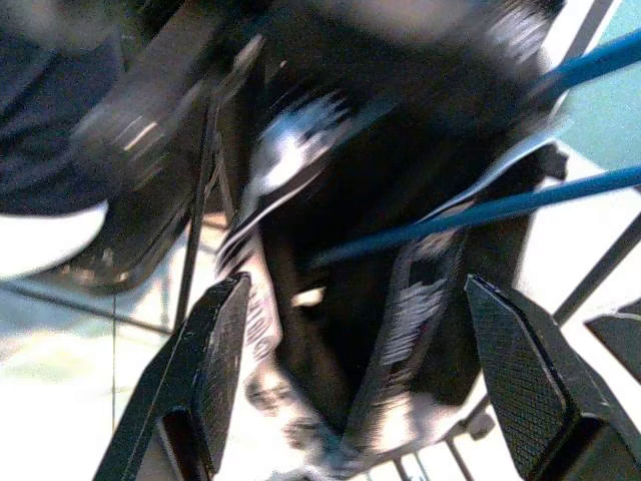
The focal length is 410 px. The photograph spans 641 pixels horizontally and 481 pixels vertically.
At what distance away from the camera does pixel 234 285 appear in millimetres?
98

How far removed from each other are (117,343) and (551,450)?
929 millimetres

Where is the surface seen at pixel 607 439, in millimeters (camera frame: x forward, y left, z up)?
(64, -47, -34)

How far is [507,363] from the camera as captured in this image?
89 millimetres

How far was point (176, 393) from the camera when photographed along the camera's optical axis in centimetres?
6.9

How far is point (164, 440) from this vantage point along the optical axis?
6.5cm

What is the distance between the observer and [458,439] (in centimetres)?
72.8

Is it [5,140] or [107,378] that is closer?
[5,140]

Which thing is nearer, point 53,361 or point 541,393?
point 541,393

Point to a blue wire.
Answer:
[481,209]

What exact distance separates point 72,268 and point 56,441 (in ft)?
1.284

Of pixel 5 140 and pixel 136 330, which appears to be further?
pixel 136 330

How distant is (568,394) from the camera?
0.068 m

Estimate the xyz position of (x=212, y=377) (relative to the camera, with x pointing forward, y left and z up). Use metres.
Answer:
(0.078, 0.021, -0.029)

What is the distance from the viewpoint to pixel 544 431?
7.3cm

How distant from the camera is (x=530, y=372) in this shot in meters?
0.079

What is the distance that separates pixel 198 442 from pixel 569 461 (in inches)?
2.61

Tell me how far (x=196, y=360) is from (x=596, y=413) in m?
0.069
